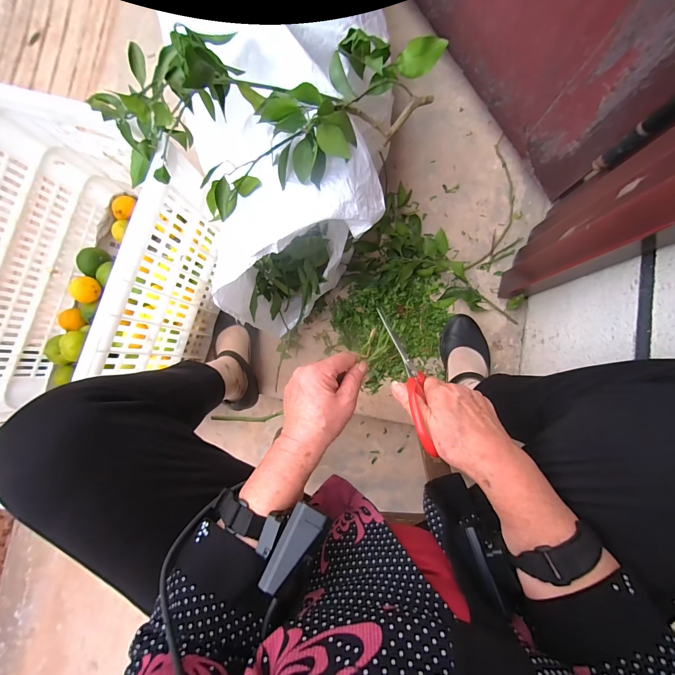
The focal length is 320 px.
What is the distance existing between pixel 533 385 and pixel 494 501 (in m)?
0.186

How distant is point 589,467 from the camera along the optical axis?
11.07 inches

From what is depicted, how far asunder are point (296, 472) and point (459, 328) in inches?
18.74

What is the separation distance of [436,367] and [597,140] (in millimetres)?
464

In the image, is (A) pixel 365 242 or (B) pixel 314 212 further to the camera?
(A) pixel 365 242

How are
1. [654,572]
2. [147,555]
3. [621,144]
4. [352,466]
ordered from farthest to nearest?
[352,466]
[621,144]
[147,555]
[654,572]

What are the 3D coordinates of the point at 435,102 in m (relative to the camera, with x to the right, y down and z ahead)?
(0.223, -0.535, 0.716)

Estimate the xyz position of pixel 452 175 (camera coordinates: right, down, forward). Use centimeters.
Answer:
(25.3, -35.8, 69.4)

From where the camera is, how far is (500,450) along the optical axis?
28.8 cm

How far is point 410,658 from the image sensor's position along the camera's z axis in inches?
7.48

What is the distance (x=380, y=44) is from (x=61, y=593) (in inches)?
52.37

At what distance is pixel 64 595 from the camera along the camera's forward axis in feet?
2.600

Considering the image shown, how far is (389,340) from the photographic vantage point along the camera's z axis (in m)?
0.670

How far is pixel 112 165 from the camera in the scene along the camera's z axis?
1.919 ft

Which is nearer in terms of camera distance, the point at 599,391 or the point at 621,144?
the point at 599,391

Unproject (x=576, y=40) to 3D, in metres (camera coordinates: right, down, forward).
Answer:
(0.343, -0.427, 0.452)

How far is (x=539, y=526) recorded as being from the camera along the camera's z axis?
0.846 feet

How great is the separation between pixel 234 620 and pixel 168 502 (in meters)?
0.123

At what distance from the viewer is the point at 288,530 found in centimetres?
26.8

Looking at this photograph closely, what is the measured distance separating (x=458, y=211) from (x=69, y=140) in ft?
2.445

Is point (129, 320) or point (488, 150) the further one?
point (488, 150)

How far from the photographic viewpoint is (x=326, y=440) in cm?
31.2

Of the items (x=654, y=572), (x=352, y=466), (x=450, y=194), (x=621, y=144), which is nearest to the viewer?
(x=654, y=572)
